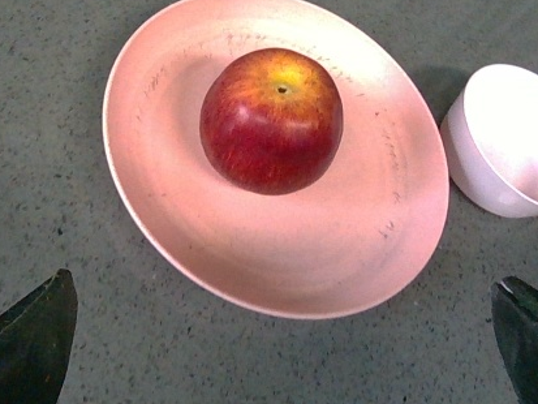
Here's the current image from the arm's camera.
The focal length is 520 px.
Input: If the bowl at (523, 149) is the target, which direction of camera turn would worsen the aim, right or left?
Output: left
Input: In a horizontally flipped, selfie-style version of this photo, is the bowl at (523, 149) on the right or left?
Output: left
